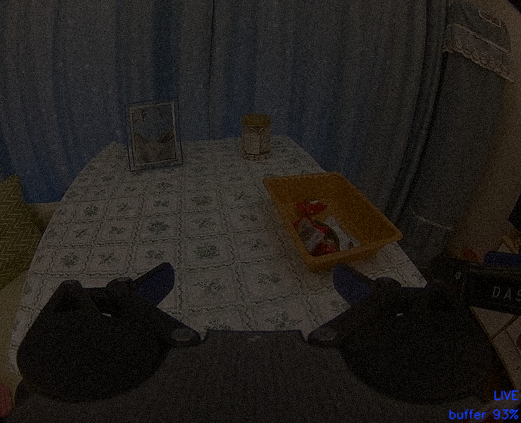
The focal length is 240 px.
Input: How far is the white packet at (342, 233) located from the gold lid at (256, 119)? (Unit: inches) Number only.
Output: 18.1
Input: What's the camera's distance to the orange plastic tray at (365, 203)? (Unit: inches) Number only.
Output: 19.6
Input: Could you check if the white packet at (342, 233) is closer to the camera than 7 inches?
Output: no
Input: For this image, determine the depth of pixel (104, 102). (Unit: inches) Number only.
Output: 30.8
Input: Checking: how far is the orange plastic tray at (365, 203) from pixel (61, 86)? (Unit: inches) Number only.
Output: 45.8
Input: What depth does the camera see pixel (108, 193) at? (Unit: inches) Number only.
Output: 23.5
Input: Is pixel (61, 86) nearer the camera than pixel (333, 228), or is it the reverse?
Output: pixel (333, 228)
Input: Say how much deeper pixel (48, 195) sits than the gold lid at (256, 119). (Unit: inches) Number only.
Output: 7.7
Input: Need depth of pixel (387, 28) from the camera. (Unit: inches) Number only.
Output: 32.7
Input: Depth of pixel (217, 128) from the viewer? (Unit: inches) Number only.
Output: 38.0
